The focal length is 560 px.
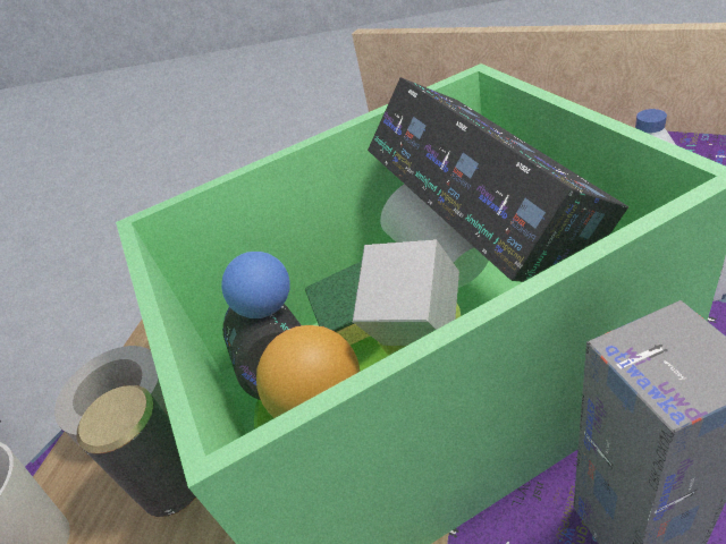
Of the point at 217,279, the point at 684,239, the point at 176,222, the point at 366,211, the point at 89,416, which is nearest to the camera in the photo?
the point at 684,239

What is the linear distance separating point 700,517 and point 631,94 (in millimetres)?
628

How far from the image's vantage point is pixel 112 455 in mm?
451

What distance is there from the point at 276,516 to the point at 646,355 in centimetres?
23.2

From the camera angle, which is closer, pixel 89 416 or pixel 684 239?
pixel 684 239

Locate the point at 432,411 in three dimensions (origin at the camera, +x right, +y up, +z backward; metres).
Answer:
(0.044, -0.089, -0.356)

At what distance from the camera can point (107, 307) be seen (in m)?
1.89

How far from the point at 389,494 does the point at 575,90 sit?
693mm

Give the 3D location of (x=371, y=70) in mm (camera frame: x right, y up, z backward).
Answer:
(15, 359, -1002)

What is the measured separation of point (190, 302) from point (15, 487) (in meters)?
0.21

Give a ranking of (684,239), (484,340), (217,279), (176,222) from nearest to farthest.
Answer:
(484,340) → (684,239) → (176,222) → (217,279)

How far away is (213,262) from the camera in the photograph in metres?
0.56

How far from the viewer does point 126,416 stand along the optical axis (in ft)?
1.52

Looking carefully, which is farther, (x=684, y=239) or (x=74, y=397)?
(x=74, y=397)

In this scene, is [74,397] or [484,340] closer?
[484,340]

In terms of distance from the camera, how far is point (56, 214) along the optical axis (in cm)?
246.2

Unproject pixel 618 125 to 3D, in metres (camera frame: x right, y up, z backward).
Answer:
(0.207, 0.119, -0.454)

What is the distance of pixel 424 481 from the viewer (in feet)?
1.31

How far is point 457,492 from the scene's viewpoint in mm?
431

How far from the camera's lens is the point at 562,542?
438mm

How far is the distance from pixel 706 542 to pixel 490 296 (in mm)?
308

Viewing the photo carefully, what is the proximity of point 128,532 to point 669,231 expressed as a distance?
52.1 cm

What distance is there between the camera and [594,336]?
1.306 ft
